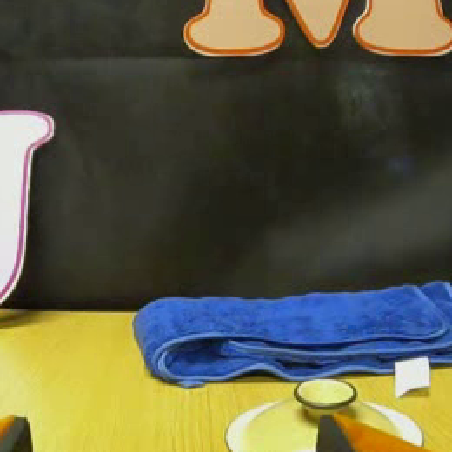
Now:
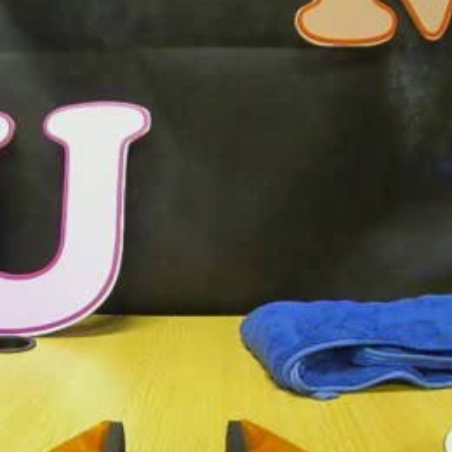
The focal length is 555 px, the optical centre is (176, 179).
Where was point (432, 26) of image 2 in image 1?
[321, 35]
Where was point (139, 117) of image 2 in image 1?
[44, 124]
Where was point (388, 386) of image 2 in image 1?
[251, 377]
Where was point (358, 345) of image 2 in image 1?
[224, 337]
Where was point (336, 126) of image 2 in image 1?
[227, 131]
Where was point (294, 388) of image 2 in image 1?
[163, 376]
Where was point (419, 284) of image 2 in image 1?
[315, 282]
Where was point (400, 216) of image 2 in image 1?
[293, 217]
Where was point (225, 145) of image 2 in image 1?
[122, 150]
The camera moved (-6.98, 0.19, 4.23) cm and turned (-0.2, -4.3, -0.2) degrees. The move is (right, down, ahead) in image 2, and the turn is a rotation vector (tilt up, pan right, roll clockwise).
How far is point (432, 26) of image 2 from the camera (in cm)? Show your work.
Same point in image 1: (321, 35)
Lens distortion: too large to triangulate
Estimated depth ≈ 56.0 cm
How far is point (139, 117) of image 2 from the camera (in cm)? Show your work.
Same point in image 1: (44, 124)
Lens distortion: too large to triangulate
Estimated depth ≈ 62.1 cm
